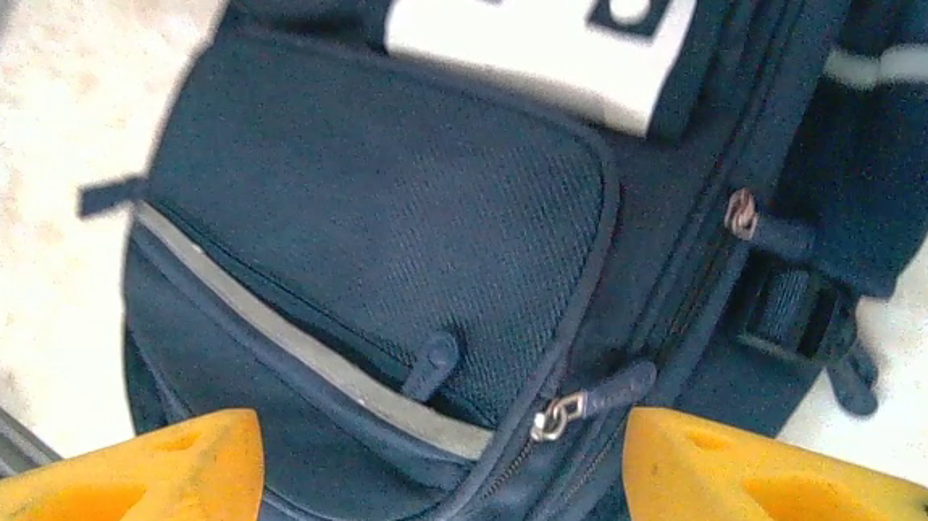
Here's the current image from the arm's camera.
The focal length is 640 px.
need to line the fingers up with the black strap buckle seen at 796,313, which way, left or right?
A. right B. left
A

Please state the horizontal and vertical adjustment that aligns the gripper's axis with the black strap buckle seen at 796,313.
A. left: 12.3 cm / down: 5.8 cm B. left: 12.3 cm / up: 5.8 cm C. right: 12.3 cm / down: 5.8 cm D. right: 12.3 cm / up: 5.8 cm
C

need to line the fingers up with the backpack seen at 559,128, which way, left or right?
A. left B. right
B

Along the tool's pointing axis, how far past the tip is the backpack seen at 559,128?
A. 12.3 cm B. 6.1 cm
A

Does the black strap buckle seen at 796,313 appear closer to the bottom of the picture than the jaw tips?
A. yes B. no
B

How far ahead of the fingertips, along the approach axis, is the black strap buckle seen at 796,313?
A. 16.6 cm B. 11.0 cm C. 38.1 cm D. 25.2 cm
B

